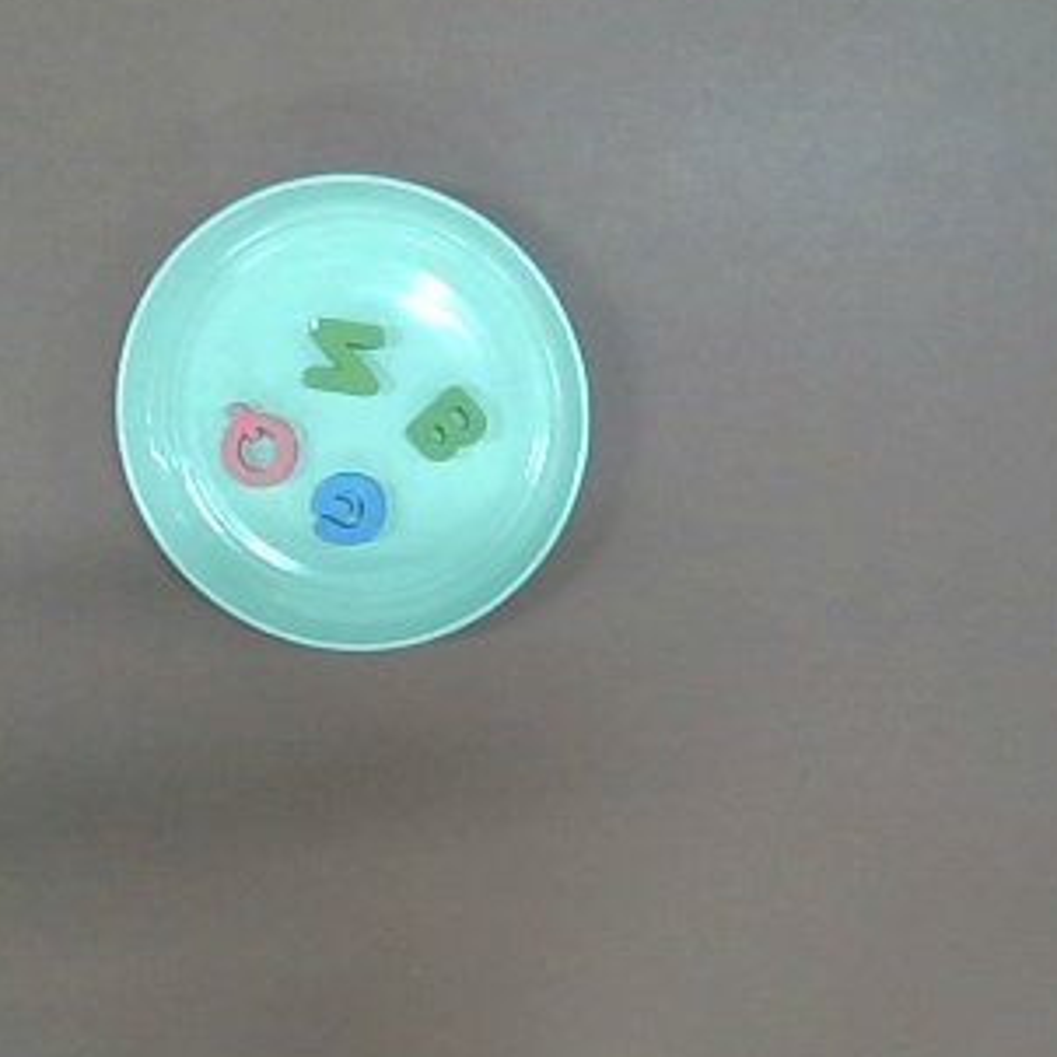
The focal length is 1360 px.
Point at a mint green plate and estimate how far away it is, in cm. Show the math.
Position in the image: (239, 540)
Edge pixels: (117, 414), (593, 414)
Span in pixels = 593 - 117 = 476 px
Physical span ≈ 19.9 cm
Distance from the camera = focal length × physical span / span in pixels = 1360 × 19.9 / 476 = 56.9 cm
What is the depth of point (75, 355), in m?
0.588
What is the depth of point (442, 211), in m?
0.557
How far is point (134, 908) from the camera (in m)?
0.644
